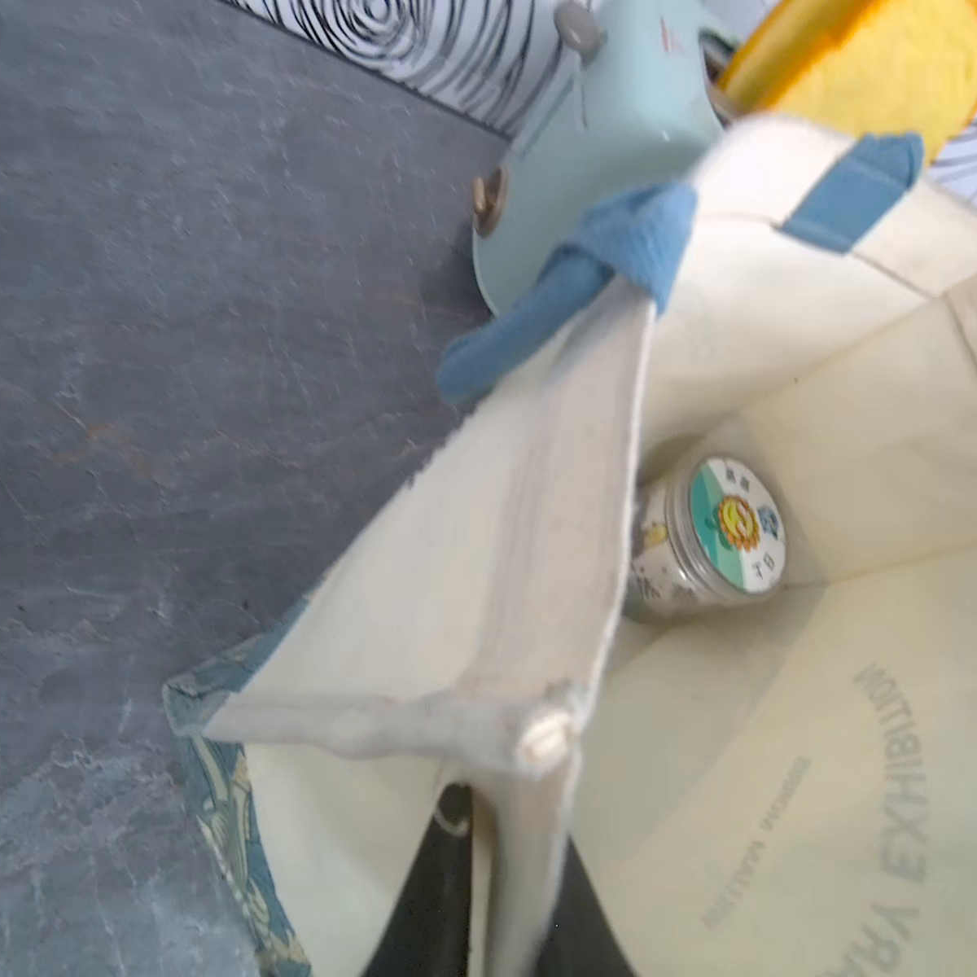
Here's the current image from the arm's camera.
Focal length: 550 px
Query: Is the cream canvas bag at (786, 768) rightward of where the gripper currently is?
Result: Yes.
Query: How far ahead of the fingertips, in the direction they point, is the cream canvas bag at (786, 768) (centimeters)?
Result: Only counting the approach direction, the cream canvas bag at (786, 768) is forward of the fingertip plane by 10.4 cm.
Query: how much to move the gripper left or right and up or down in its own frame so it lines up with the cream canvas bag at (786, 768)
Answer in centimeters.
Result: Aligning the claw with the cream canvas bag at (786, 768) in the gripper's own frame takes 13.2 cm right and 12.5 cm down.
